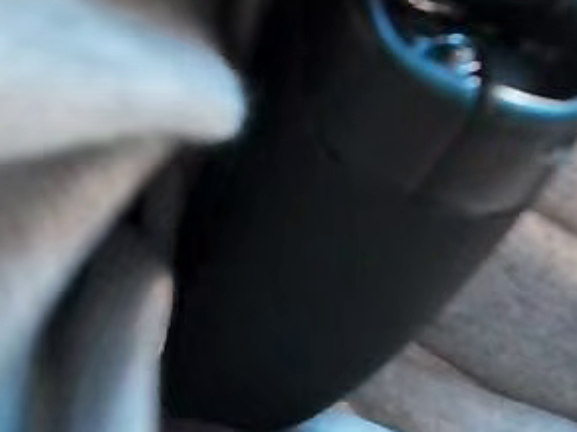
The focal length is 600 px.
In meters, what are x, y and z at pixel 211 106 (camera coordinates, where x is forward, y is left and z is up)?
(0.064, 0.008, 0.012)

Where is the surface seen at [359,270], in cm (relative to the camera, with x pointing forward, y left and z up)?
(7.5, -0.8, -0.6)

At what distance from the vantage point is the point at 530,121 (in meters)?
0.061

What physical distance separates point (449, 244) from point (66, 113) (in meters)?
0.046

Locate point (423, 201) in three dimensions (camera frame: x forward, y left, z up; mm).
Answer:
(68, -14, 2)

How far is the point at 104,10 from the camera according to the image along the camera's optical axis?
6.3cm

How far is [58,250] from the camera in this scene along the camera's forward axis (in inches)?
2.62

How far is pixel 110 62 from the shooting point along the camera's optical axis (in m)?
0.059

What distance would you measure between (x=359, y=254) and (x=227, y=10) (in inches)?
1.29

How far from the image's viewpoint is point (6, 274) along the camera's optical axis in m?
0.064

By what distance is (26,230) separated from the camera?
0.065 meters

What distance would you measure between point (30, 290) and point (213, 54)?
34 millimetres

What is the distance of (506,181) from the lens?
2.62 inches

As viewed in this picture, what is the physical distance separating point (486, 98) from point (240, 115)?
2.5 cm

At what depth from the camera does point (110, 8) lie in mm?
64

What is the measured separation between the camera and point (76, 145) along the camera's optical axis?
2.52 inches
